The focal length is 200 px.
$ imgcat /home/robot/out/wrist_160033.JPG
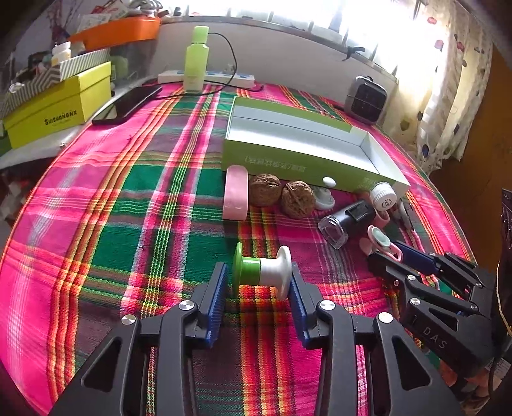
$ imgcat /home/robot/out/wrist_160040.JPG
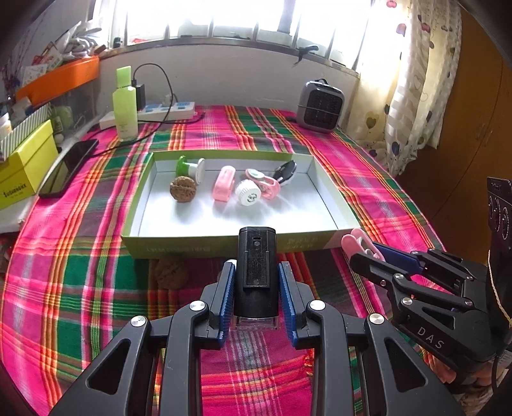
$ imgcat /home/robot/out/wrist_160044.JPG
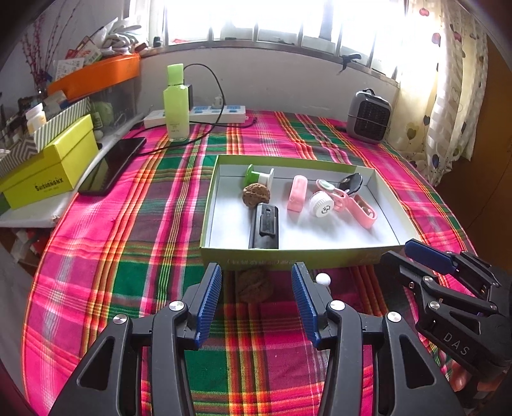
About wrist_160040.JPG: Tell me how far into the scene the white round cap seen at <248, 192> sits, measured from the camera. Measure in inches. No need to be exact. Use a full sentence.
Looking through the camera, the white round cap seen at <248, 192> is about 9 in away.

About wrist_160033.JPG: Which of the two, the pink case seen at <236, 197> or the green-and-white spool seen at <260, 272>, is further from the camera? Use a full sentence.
Between the green-and-white spool seen at <260, 272> and the pink case seen at <236, 197>, the one that lies farther from the camera is the pink case.

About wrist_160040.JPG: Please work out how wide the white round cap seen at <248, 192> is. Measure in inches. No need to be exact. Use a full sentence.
To fit around the white round cap seen at <248, 192>, the fingers should spread 1 in.

